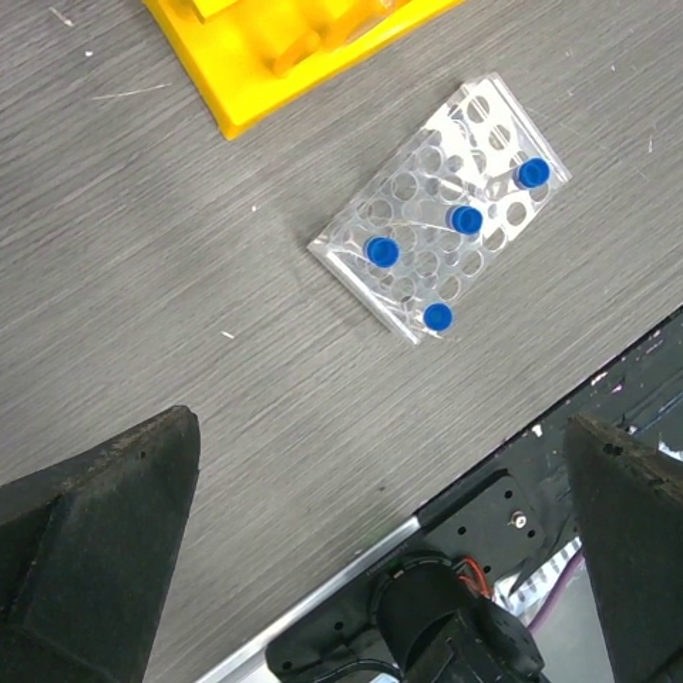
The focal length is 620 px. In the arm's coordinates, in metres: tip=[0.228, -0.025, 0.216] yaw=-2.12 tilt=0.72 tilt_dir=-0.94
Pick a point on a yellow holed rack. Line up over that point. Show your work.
Yellow holed rack: pixel (262, 49)
Where the gripper would land: (264, 302)
Gap right in the image ≈ 0.001 m
Gap up in the image ≈ 0.126 m
Image right, in the arm's axes = (cos(yaw), sin(yaw)) = (cos(-2.12), sin(-2.12)) = (-0.522, -0.853)
Image up, in the arm's axes = (-sin(yaw), cos(yaw)) = (0.853, -0.522)
Move = gap right × image right + gap up × image up = 0.001 × (-0.522, -0.853) + 0.126 × (0.853, -0.522) = (0.107, -0.067) m
Target = tip + move = (0.228, -0.025) + (0.107, -0.067) = (0.335, -0.092) m
Distance to move = √(0.107² + (-0.067)²) = 0.126 m
Lined up to begin with (within 0.02 m)? 0.126 ≥ 0.02, so no
